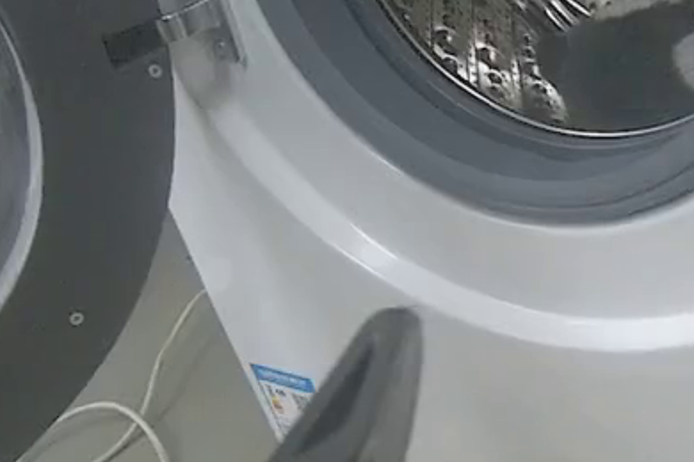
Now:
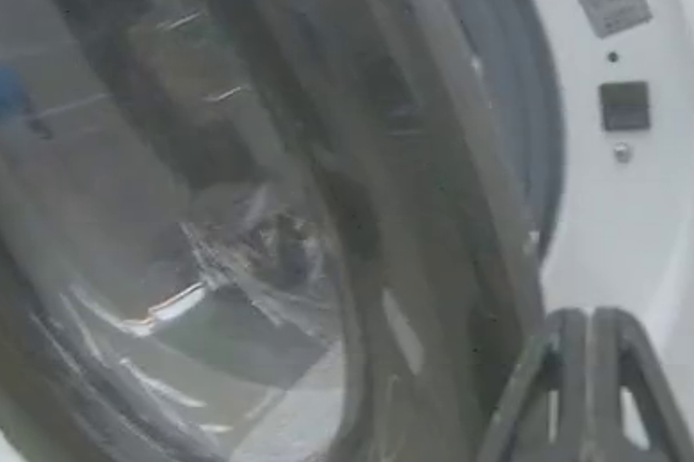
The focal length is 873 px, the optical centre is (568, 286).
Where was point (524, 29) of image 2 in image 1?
out of view
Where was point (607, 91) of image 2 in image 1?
out of view
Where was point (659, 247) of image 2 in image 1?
out of view
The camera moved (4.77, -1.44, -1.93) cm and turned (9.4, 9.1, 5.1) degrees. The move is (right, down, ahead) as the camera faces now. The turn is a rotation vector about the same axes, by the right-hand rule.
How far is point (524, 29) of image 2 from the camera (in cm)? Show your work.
In image 1: out of view, so can't triangulate
Estimated depth: about 38.5 cm
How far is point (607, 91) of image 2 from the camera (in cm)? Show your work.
In image 1: out of view, so can't triangulate
Estimated depth: about 38.7 cm
